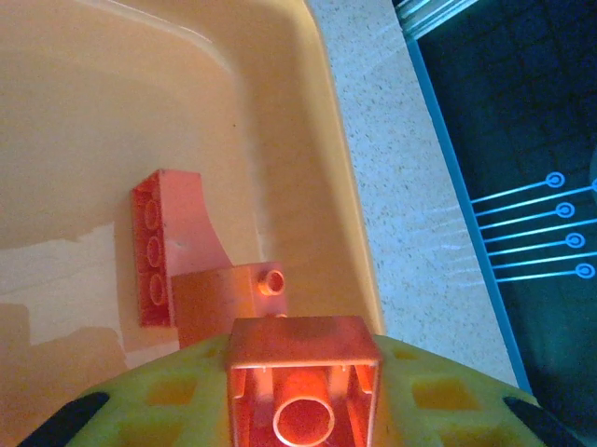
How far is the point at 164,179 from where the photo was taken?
146 millimetres

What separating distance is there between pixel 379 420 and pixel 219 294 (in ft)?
0.26

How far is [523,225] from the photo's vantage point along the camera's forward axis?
1.461 ft

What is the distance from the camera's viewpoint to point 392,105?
1.236 feet

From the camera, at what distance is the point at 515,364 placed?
0.46 m

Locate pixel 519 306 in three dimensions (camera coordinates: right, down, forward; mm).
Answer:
(287, 109, 467)

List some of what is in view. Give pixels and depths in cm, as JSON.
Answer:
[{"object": "orange-red brick", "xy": [303, 346], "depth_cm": 7.8}]

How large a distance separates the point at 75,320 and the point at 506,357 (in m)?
0.46

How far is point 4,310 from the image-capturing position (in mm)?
129

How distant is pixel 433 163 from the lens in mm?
412

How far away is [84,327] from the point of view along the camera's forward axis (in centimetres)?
14.4

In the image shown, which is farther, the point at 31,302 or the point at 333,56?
the point at 333,56

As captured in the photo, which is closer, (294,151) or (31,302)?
(31,302)

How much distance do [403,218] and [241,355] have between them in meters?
0.29

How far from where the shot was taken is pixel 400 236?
0.33m

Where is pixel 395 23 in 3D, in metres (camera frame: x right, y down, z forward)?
(0.115, -0.238, 0.430)

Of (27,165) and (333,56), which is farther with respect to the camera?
(333,56)

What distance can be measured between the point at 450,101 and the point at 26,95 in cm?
46.5
